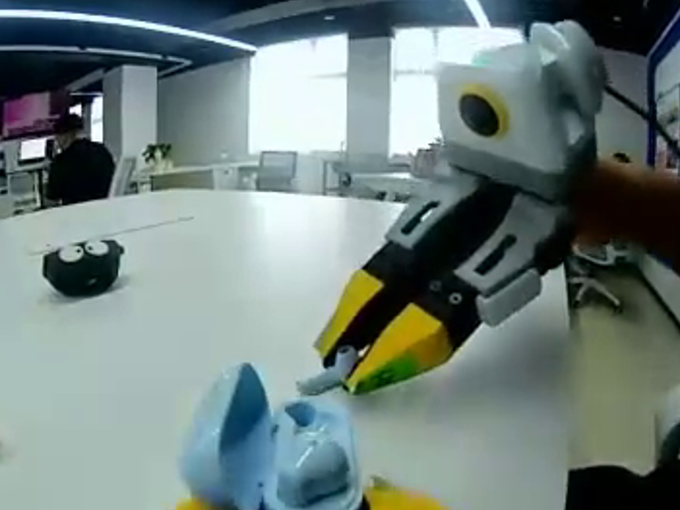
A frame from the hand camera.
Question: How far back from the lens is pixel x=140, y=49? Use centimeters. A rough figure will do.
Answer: I'd estimate 503 cm.

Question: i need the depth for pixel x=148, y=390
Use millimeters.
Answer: 169 mm.

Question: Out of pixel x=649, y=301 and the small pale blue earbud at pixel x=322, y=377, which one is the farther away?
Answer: Pixel x=649, y=301, I'd say.

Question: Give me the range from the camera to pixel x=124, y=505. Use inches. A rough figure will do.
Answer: Close to 4 in.

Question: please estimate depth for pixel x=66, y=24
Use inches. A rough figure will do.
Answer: Somewhere near 137 in.

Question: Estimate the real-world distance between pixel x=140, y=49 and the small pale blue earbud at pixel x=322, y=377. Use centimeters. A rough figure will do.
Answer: About 649 cm, straight-line.

